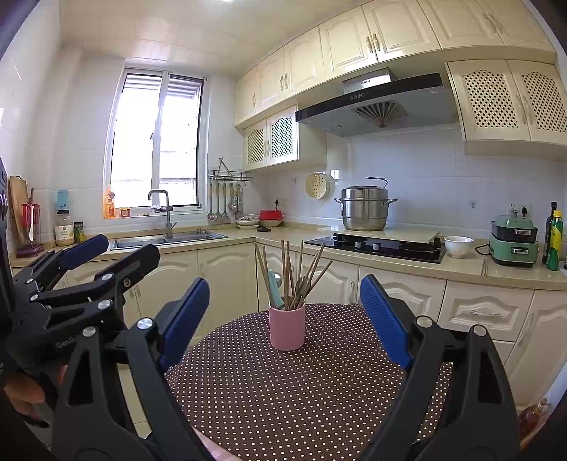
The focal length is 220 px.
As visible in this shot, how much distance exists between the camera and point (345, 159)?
1.544 metres

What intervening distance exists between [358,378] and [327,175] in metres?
1.529

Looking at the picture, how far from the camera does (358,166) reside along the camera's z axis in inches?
57.97

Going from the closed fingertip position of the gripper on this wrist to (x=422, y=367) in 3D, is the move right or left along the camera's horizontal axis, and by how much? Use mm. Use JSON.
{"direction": "right", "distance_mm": 41}

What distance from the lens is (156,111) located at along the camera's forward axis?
1.497 m

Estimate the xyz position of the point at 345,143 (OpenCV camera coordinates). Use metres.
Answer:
(0.447, -0.574, 1.529)

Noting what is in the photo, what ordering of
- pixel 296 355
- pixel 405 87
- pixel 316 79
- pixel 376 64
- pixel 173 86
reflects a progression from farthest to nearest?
pixel 173 86 → pixel 316 79 → pixel 376 64 → pixel 405 87 → pixel 296 355

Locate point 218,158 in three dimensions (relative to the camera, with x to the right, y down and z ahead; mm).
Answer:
(-626, -571, 1918)

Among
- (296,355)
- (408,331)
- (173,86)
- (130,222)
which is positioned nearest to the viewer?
(408,331)

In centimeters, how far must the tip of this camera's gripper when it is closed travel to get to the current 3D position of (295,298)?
34.2

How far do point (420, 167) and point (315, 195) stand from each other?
33.19 inches

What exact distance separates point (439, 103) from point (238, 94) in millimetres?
1835

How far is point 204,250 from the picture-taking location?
1239 mm

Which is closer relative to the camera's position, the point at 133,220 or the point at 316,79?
the point at 316,79

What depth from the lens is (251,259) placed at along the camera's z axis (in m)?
1.513

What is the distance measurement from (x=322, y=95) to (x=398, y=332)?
4.928 ft

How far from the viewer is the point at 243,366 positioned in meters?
0.364

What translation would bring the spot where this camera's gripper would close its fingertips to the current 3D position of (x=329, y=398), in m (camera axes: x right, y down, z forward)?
(0.073, 0.265, 0.143)

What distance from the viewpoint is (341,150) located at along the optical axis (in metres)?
1.567

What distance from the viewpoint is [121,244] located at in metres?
1.089

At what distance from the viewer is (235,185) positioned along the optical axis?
203.1 cm

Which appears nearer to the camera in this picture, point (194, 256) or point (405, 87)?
point (405, 87)

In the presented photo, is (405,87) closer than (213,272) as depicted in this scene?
Yes

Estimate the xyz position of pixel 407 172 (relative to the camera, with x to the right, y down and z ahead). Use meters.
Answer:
(0.759, -0.295, 1.198)

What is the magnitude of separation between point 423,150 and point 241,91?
5.637 ft

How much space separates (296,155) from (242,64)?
3.944 ft

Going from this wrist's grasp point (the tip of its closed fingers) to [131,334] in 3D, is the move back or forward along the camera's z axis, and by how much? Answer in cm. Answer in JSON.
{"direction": "back", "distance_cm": 7.1}
